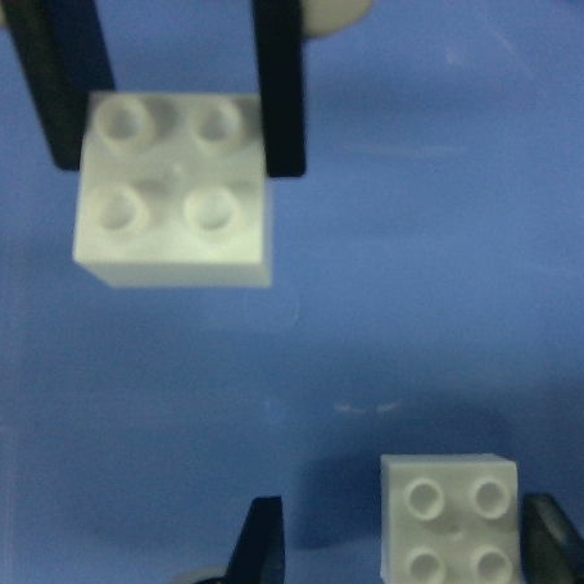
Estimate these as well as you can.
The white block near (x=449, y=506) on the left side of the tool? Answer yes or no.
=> No.
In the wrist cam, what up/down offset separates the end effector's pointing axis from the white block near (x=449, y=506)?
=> Moving 1.3 cm up aligns it.
